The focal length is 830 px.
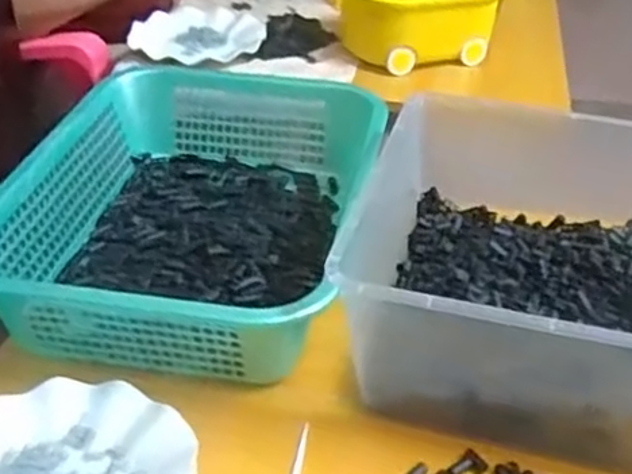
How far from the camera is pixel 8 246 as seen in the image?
0.689m

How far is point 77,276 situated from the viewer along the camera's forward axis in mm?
747

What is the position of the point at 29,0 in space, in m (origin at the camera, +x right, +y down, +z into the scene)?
(-0.382, -0.315, 1.120)

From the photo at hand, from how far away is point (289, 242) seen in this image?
30.08 inches

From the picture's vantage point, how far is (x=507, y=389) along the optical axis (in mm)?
606

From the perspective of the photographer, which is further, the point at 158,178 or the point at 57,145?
the point at 158,178

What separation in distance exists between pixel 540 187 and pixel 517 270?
31.8 cm

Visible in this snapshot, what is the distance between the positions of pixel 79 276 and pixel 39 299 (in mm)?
121

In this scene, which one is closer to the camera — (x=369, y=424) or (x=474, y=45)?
(x=369, y=424)

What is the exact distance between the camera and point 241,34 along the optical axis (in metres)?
1.201

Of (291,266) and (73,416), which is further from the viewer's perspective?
(291,266)

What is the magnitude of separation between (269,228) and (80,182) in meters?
0.188

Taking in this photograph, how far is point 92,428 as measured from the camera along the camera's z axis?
600mm

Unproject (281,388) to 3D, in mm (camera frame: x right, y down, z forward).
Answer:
(-27, 117, 643)

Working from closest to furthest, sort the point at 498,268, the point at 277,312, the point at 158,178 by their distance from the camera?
the point at 277,312 → the point at 498,268 → the point at 158,178

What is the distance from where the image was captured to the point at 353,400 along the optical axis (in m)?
0.636

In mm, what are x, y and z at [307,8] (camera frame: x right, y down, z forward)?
(-13, -357, 1300)

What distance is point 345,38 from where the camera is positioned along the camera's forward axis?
1129mm

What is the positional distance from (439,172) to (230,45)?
0.371 metres

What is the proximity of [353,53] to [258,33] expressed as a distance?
16.3 centimetres

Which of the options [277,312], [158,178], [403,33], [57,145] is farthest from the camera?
[403,33]

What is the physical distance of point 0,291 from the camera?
631 mm

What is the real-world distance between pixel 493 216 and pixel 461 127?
0.758 feet
